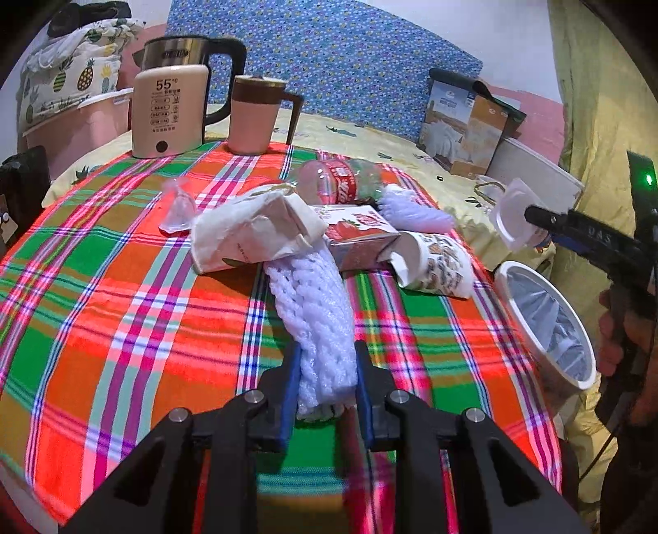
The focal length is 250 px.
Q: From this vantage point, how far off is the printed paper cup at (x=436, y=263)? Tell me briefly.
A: It's about 19.7 cm away.
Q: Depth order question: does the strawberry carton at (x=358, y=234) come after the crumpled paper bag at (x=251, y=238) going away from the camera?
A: yes
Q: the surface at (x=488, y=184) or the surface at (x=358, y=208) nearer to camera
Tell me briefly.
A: It looks like the surface at (x=358, y=208) is nearer.
